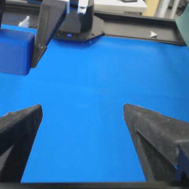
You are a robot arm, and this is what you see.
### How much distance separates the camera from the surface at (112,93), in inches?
about 23.3 in

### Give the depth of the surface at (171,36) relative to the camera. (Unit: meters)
about 0.834 m

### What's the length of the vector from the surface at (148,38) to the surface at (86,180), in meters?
about 0.510 m

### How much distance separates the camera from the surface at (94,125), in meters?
about 0.515 m

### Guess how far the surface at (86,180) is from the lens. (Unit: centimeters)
about 42.2 cm

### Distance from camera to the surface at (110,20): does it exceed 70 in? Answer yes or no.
no

